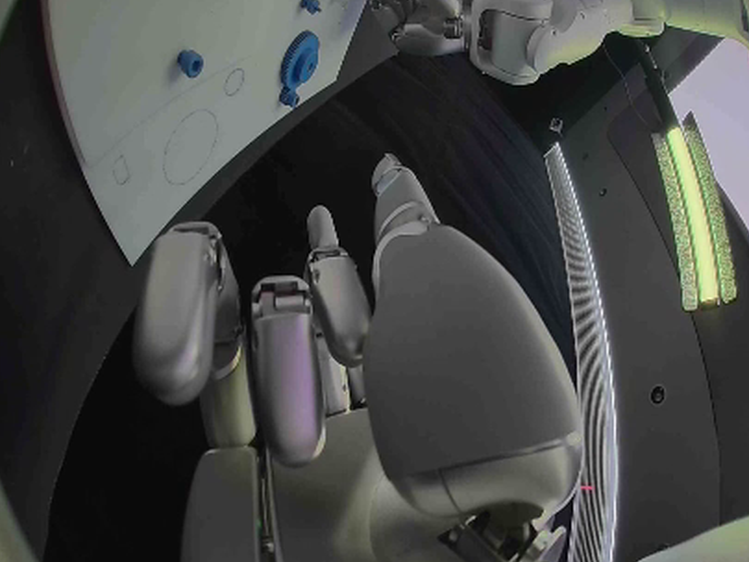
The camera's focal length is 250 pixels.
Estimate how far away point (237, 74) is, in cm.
17.5
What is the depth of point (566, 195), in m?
1.958
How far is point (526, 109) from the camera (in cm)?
245.0
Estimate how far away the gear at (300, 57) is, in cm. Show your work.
Physical size ≈ 5.1 cm
Endpoints: (296, 85), (305, 32)
Size in pixels = sqrt((305 - 296)^2 + (85 - 32)^2) = 54 px
Depth = focal length * physical size / size in pixels = 250 * 5.1 / 54 = 23.6 cm
